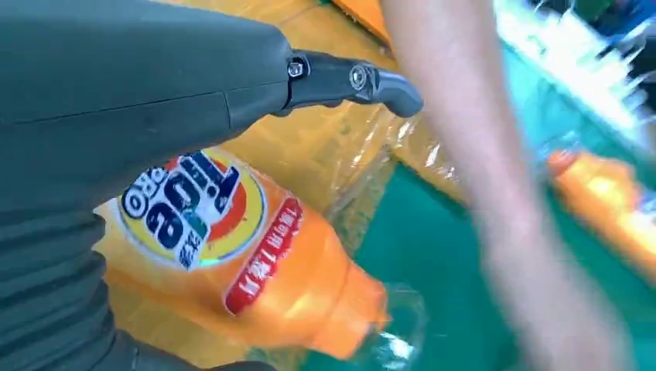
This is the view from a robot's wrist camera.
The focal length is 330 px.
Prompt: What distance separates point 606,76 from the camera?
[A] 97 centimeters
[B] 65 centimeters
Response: [B] 65 centimeters

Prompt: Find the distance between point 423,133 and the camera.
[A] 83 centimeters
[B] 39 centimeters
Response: [B] 39 centimeters

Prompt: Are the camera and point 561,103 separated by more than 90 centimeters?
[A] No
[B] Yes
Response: [A] No

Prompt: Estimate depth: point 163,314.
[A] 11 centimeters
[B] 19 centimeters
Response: [B] 19 centimeters

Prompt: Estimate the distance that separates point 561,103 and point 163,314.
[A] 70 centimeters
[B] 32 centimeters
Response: [A] 70 centimeters

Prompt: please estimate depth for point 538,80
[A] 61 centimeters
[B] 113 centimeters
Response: [A] 61 centimeters

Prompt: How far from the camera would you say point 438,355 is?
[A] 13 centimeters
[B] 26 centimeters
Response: [B] 26 centimeters

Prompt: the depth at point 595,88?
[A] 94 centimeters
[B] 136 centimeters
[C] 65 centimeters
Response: [C] 65 centimeters

